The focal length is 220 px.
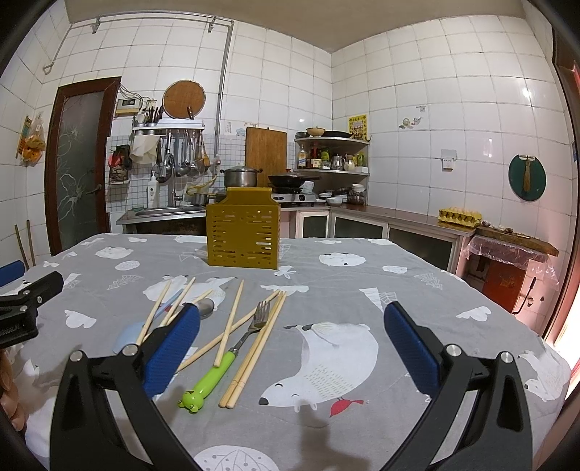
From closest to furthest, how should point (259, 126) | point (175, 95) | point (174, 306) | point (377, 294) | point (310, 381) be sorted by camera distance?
point (310, 381)
point (174, 306)
point (377, 294)
point (175, 95)
point (259, 126)

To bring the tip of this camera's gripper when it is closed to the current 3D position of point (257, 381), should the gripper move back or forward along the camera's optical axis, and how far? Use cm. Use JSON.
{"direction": "forward", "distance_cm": 4.5}

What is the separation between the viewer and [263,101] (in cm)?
184.0

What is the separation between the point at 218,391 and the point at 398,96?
2.327m

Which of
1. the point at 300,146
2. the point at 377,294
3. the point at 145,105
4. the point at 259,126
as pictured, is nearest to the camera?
the point at 377,294

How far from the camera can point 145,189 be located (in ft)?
4.750

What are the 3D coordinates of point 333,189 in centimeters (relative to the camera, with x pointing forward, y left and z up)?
(236.4, -46.6, 52.5)

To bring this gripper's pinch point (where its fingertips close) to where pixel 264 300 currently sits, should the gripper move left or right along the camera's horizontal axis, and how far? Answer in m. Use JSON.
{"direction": "left", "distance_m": 0.041}

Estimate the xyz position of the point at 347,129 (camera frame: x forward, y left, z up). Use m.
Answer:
(2.202, -0.619, 1.189)

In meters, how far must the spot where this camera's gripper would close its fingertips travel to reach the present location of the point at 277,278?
0.285

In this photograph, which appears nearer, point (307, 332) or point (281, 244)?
point (307, 332)

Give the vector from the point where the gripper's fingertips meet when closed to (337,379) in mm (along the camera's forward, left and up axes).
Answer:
(49, -43, -98)

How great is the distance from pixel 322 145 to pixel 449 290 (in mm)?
2057

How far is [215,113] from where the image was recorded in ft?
5.316

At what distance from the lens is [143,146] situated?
4.028 ft

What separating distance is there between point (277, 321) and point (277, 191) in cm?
161.6

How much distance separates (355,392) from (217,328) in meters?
0.177

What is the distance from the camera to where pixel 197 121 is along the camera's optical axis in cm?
151.5

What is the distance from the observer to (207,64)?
4.718 feet

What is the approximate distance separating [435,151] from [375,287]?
171.0cm

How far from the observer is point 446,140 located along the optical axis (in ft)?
4.445

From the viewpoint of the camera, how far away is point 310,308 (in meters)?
0.310

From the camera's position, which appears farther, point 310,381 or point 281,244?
point 281,244

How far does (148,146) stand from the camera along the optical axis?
1.265 meters

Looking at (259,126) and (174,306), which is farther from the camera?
(259,126)

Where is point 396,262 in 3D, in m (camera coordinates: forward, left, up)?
(0.503, -0.260, -0.060)

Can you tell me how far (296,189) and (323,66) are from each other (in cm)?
177.1
